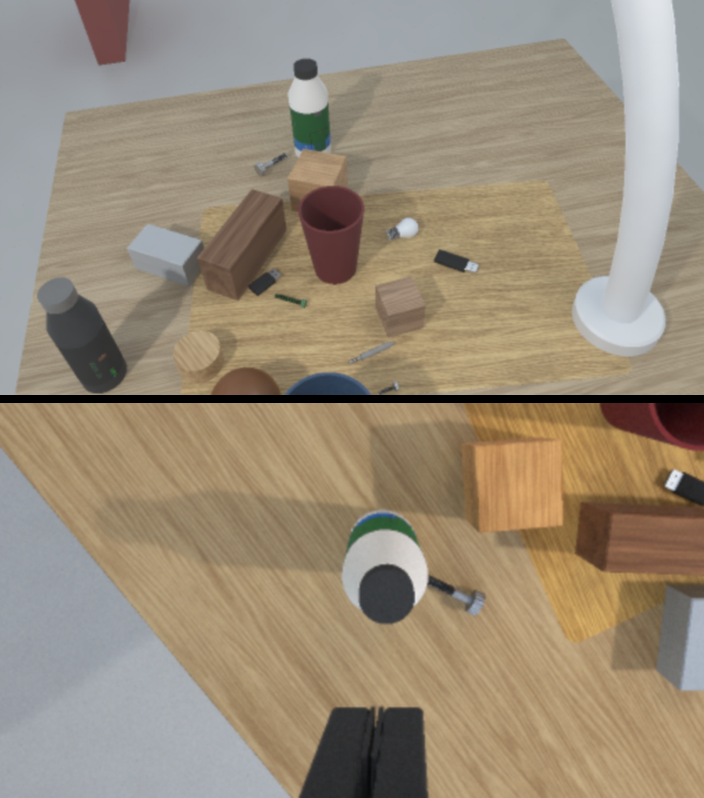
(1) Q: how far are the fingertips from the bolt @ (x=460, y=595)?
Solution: About 26.5 cm
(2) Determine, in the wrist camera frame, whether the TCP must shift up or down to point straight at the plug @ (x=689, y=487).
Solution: Up
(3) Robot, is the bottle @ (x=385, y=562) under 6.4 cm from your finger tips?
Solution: No
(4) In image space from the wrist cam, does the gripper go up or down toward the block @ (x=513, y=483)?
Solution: Up
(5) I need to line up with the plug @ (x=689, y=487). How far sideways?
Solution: Right by 22.4 cm
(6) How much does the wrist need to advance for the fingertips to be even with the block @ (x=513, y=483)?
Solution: About 20.7 cm
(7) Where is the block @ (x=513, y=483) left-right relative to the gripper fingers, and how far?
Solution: Right by 7.8 cm
